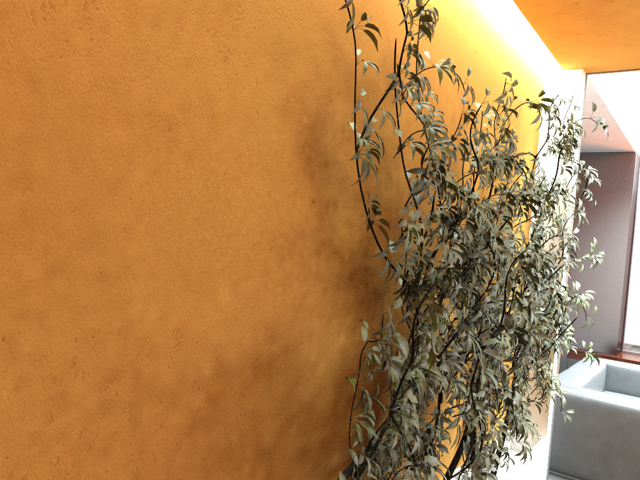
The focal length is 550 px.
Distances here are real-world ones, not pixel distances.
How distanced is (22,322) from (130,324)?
0.83 ft

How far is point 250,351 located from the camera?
1.66 meters

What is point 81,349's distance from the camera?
3.97ft

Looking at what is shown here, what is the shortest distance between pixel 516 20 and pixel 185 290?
305 inches

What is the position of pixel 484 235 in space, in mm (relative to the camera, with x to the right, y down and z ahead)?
(706, -17, 2376)

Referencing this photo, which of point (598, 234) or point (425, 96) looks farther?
point (598, 234)

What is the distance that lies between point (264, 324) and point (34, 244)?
0.76 meters

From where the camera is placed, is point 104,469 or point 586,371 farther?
point 586,371

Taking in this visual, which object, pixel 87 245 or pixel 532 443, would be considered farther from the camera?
pixel 532 443

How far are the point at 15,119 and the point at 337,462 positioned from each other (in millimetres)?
1646

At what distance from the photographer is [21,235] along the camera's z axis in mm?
1087

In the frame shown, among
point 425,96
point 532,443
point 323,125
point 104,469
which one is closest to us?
point 104,469

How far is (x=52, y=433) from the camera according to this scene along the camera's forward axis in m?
1.17

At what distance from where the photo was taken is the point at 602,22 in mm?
3115

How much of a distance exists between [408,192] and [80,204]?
1531mm

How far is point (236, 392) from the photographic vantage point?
1.63 meters

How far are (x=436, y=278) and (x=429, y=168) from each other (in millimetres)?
527

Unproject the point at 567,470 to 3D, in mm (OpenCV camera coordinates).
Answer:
(1882, 1754, 4210)

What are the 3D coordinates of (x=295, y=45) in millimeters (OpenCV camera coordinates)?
(-76, -603, 1716)

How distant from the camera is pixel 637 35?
10.6ft

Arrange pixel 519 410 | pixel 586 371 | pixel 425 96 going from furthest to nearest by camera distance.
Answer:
pixel 586 371 → pixel 519 410 → pixel 425 96

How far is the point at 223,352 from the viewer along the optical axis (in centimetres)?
157

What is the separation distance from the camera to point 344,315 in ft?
6.81
